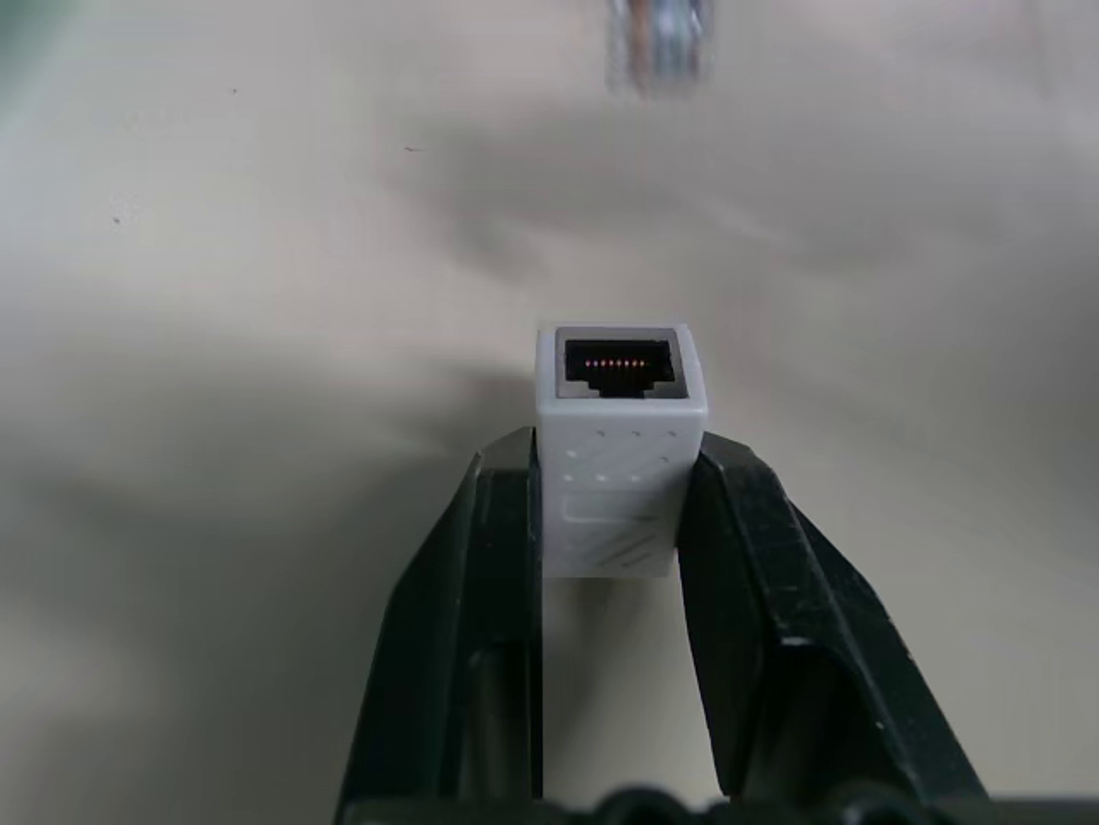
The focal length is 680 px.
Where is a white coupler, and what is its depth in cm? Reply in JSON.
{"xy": [619, 415], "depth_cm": 8.1}
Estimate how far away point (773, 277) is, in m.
0.133
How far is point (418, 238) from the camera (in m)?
0.127
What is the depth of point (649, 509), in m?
0.090
